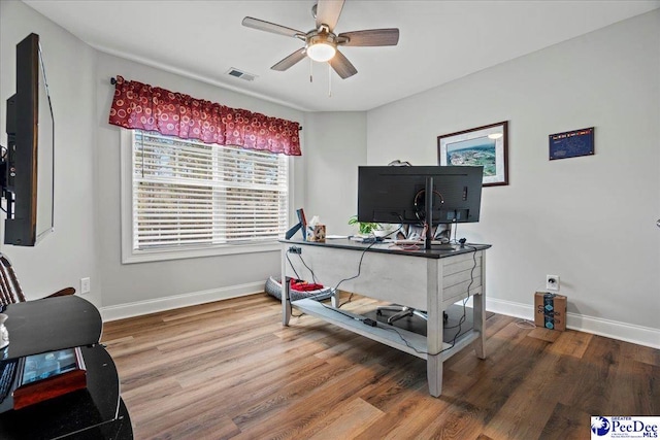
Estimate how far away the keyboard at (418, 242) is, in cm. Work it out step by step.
Opposite edges: (393, 242), (443, 242)
Actual size ≈ 35.2 cm
Size in pixels = 443 − 393 = 50 px
Focal length ≈ 300 px
Depth = focal length × actual size / size in pixels = 300 × 35.2 / 50 = 211.2 cm
